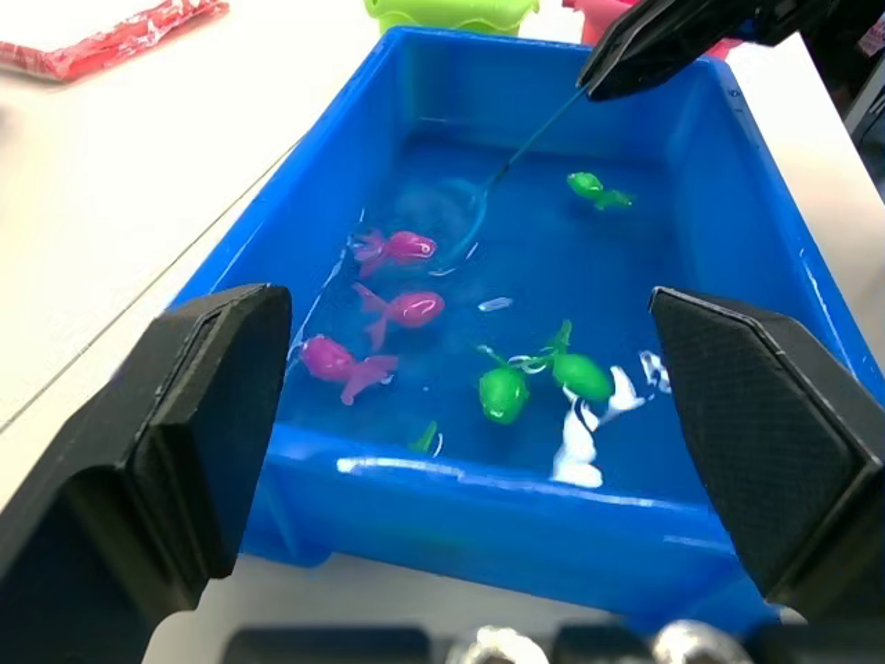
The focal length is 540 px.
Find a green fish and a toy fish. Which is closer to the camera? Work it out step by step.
Green fish: at (502, 386), depth ≈ 19.7 cm
Toy fish: at (407, 248), depth ≈ 26.2 cm
Compare the depths: 19.7 < 26.2
Closer to the camera: green fish
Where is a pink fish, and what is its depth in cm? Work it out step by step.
Pixel: (327, 358)
Opposite edges: (301, 360), (378, 382)
Size in the image = √((378 − 301)² + (382 − 360)²) = 80 px
Actual size ≈ 3.3 cm
Depth = focal length × actual size ÷ size in the image = 540 × 3.3 ÷ 80 = 22.3 cm
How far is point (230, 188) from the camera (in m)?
0.314
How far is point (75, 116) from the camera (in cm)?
40.6
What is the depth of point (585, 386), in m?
0.202
